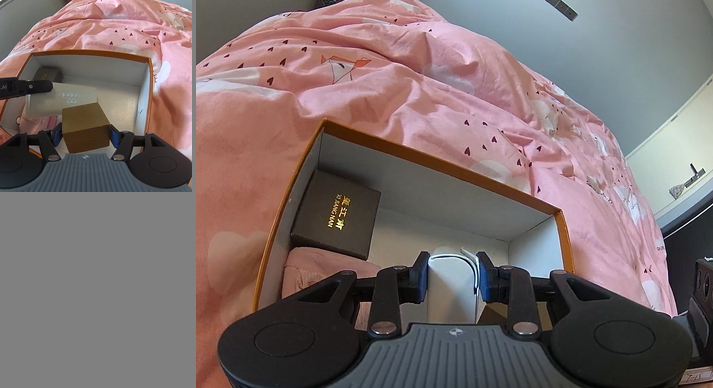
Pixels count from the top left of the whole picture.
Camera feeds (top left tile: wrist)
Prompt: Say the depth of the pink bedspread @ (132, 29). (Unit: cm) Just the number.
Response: 33.3

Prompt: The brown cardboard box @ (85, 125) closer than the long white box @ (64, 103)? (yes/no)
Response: yes

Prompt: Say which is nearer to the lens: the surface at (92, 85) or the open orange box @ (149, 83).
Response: open orange box @ (149, 83)

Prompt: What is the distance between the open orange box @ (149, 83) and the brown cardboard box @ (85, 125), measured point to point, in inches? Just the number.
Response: 5.3

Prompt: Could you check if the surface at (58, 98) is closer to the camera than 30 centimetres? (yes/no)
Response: yes

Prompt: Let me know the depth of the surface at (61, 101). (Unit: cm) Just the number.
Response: 16.4

